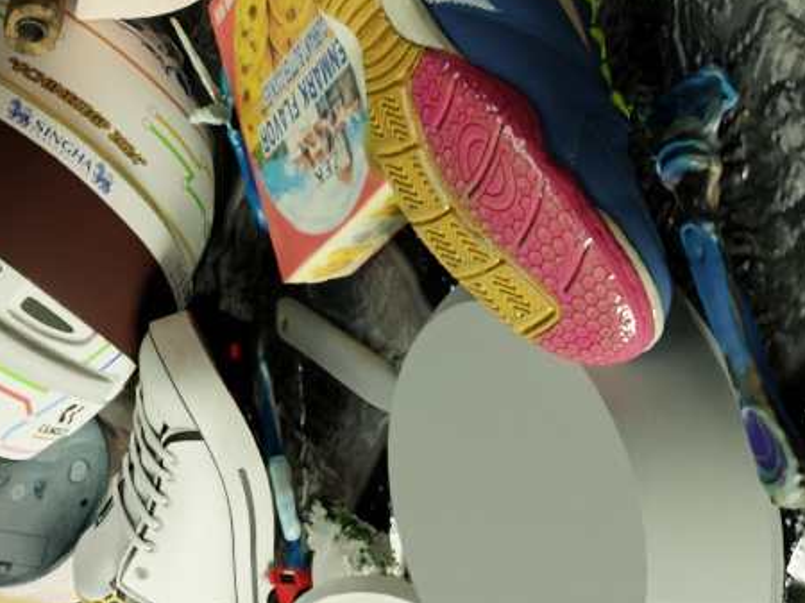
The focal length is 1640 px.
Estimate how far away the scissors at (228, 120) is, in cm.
77.3
